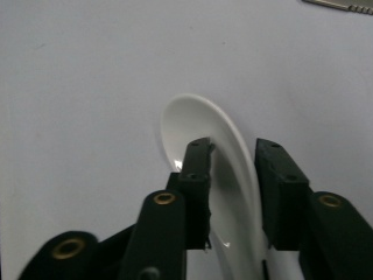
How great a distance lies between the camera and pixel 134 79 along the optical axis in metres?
0.137

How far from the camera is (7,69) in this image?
0.153 m

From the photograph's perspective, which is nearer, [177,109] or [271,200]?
[271,200]

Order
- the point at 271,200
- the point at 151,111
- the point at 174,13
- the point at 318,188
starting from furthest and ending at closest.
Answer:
the point at 174,13, the point at 151,111, the point at 318,188, the point at 271,200

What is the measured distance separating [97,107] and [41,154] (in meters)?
0.035

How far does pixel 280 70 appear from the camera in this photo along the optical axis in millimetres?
126

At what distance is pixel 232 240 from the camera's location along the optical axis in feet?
0.277

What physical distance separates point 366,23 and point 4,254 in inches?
8.17

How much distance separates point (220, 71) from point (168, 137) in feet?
0.150

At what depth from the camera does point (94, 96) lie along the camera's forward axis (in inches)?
5.40

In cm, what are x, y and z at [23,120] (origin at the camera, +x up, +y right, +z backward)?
(1.0, -8.4, -13.8)

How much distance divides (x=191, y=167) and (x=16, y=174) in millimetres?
98

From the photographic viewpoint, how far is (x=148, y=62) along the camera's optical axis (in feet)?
0.458

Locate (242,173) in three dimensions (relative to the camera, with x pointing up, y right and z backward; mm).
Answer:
(-11, 19, -84)

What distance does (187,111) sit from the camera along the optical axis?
0.102m

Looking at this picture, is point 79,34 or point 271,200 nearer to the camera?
point 271,200

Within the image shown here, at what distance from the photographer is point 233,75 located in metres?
0.129
